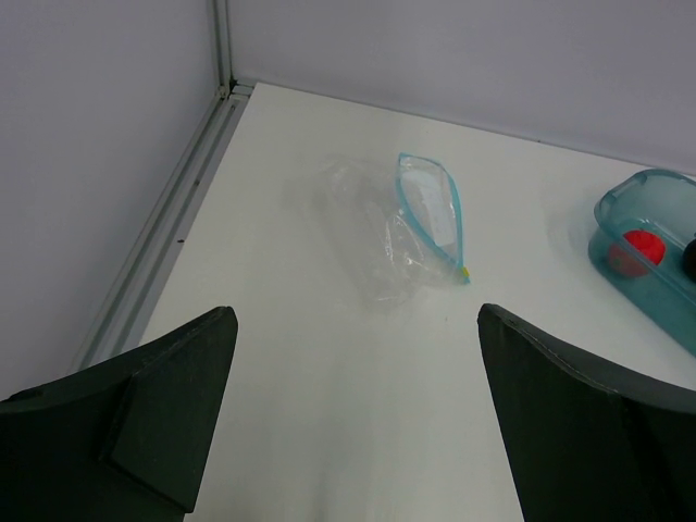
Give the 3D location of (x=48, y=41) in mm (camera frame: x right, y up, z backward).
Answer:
(-264, 190, -363)

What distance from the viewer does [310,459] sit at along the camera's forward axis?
0.422 meters

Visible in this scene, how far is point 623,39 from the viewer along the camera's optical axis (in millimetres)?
666

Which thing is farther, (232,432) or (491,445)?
(491,445)

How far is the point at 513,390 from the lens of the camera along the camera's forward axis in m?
0.117

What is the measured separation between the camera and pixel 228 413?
1.430 feet

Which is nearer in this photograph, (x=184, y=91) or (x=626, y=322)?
(x=626, y=322)

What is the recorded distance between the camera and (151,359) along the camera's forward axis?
0.310ft

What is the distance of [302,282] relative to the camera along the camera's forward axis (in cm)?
54.5

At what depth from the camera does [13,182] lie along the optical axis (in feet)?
1.165

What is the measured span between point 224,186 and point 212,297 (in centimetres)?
18.9

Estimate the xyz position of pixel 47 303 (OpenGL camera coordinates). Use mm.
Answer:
(-312, -43, -428)

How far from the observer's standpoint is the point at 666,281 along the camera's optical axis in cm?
53.0

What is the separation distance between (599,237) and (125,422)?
69.6 centimetres

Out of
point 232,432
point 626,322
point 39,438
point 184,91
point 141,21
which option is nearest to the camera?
point 39,438

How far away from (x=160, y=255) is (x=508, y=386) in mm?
527

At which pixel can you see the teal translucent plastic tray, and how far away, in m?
(610, 206), 0.609 m

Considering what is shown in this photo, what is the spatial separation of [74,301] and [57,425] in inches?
19.36

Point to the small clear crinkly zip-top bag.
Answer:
(382, 223)
